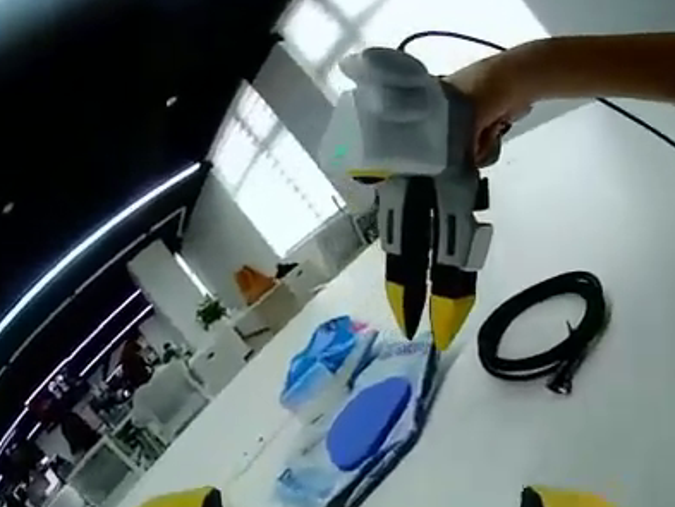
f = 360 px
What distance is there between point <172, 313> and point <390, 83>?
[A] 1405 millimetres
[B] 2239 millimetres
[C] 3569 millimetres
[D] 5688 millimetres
[D] 5688 millimetres
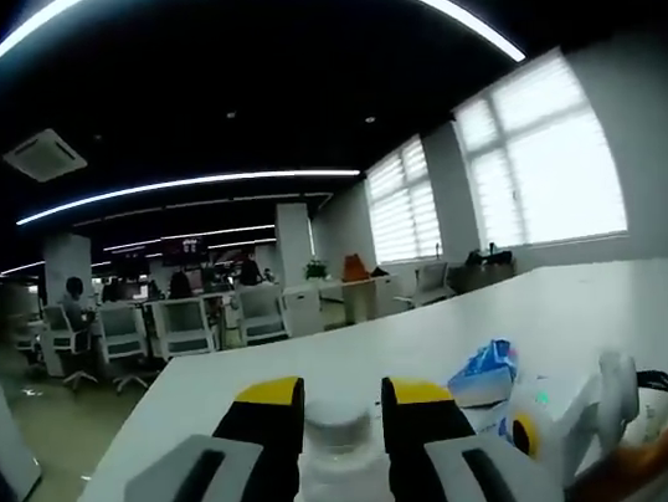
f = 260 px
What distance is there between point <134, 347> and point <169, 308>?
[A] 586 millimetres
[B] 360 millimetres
[A] 586 millimetres
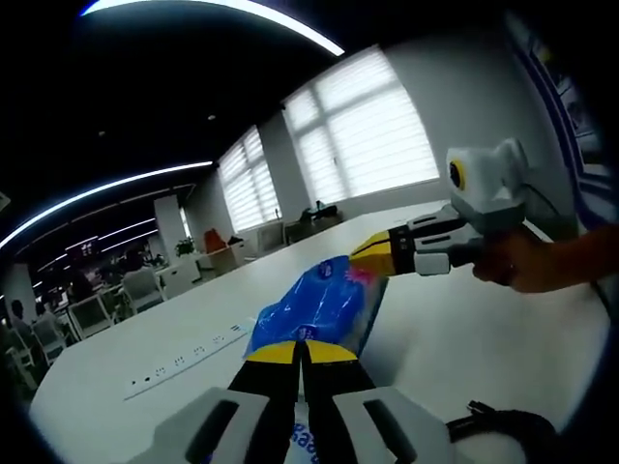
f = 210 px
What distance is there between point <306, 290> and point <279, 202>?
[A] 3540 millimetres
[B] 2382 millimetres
[A] 3540 millimetres
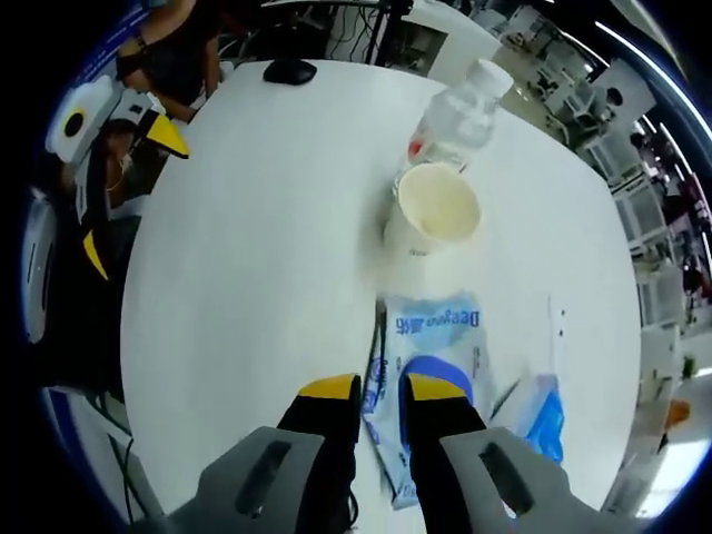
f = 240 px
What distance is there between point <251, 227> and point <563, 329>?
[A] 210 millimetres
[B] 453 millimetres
[B] 453 millimetres
